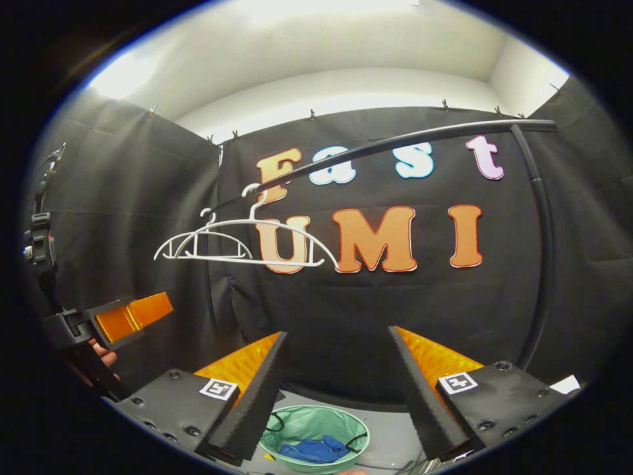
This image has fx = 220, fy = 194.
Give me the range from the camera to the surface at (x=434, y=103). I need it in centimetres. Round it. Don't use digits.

one hundred twenty-one centimetres

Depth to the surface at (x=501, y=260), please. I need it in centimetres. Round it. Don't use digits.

seventy-one centimetres

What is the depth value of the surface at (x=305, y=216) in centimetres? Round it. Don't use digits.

one hundred eight centimetres

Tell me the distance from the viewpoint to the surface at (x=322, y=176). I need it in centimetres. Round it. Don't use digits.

one hundred seven centimetres

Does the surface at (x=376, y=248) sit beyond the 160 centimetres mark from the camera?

no

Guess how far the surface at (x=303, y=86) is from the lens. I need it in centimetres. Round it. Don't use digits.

one hundred fifty-nine centimetres

